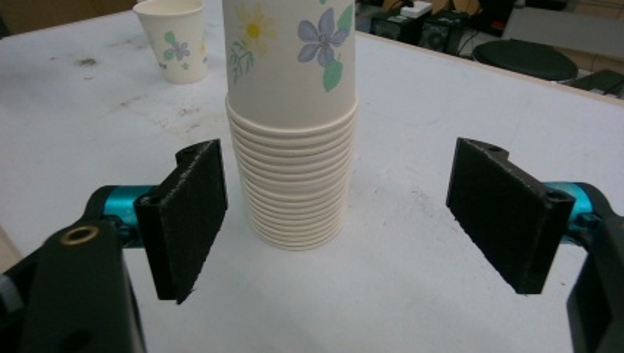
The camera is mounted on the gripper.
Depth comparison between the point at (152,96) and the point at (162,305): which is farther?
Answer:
point at (152,96)
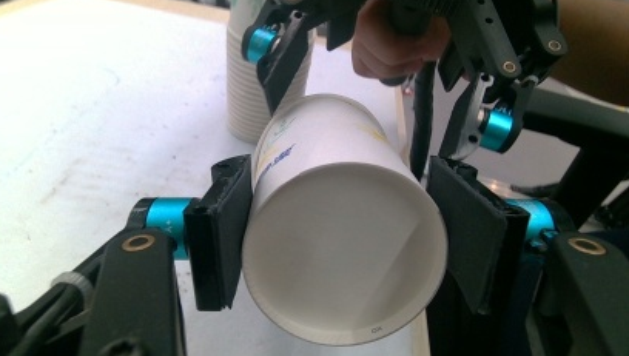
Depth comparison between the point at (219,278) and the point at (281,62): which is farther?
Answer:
point at (281,62)
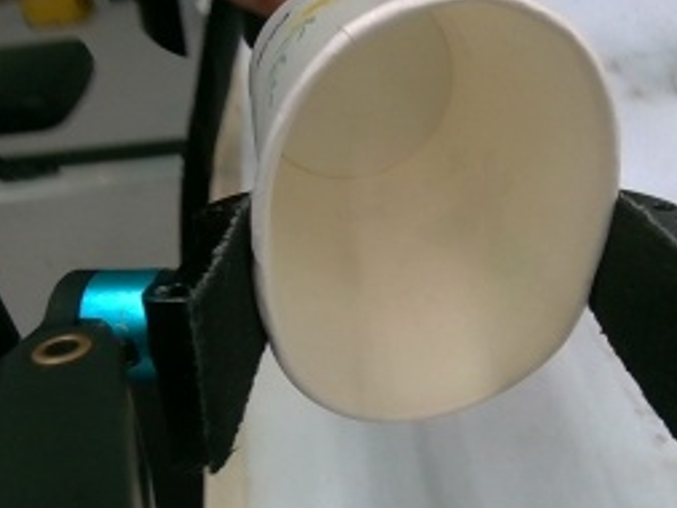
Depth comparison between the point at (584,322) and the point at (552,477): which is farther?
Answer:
point at (584,322)
